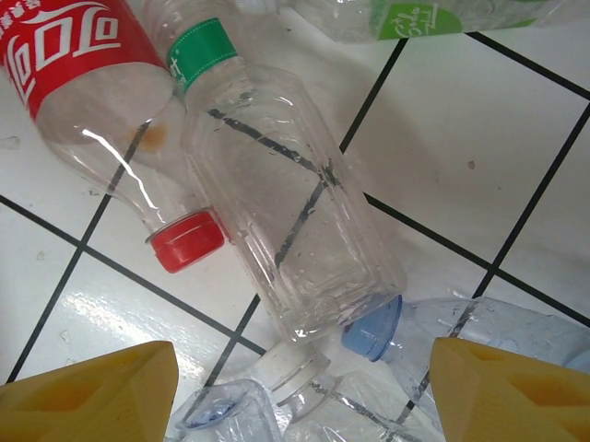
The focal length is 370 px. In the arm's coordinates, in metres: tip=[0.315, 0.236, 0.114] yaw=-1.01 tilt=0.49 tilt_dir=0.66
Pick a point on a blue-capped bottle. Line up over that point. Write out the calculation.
Blue-capped bottle: at (373, 334)
Spot straight below the gripper: (310, 293)
Error right in the picture ≈ 0.027 m
Error up in the picture ≈ -0.010 m
Picture right, in the arm's axes = (cos(yaw), sin(yaw)) = (cos(-1.01), sin(-1.01)) = (0.532, -0.847)
Picture up, in the arm's axes = (-sin(yaw), cos(yaw)) = (0.847, 0.532)
Move = error right × picture right + error up × picture up = 0.027 × (0.532, -0.847) + (-0.010) × (0.847, 0.532) = (0.006, -0.028) m
Target = tip + move = (0.315, 0.236) + (0.006, -0.028) = (0.321, 0.208) m
Distance to move = √(0.006² + (-0.028)²) = 0.029 m
Lined up before the move (within 0.02 m)? 0.029 ≥ 0.02, so no
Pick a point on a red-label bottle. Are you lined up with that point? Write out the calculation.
Red-label bottle: at (74, 55)
Spot straight below the gripper: (310, 293)
Error right in the picture ≈ -0.085 m
Error up in the picture ≈ 0.101 m
Picture right, in the arm's axes = (cos(yaw), sin(yaw)) = (cos(-1.01), sin(-1.01)) = (0.532, -0.847)
Picture up, in the arm's axes = (-sin(yaw), cos(yaw)) = (0.847, 0.532)
Move = error right × picture right + error up × picture up = -0.085 × (0.532, -0.847) + 0.101 × (0.847, 0.532) = (0.040, 0.126) m
Target = tip + move = (0.315, 0.236) + (0.040, 0.126) = (0.355, 0.362) m
Distance to move = √(0.040² + 0.126²) = 0.132 m
Lined up (within 0.02 m)? 0.132 ≥ 0.02, so no
